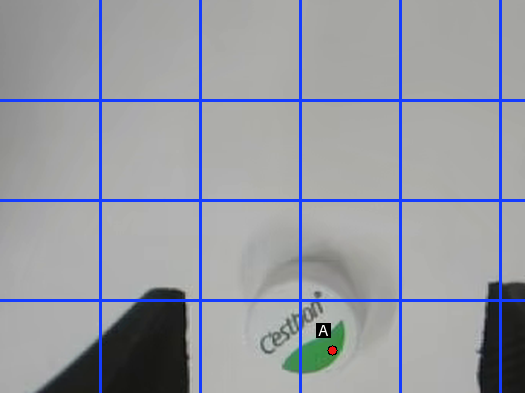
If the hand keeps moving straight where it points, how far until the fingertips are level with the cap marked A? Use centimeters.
About 6.4 cm

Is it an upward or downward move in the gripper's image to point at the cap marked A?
Down

